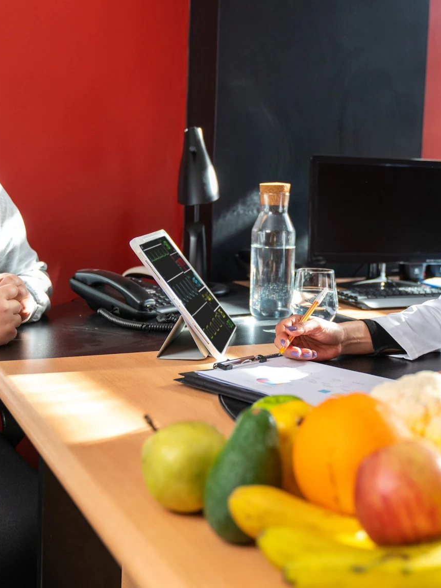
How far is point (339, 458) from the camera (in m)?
0.60
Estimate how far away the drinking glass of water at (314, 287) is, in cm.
162.0
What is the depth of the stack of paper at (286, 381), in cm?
119.1
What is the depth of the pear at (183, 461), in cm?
68.7
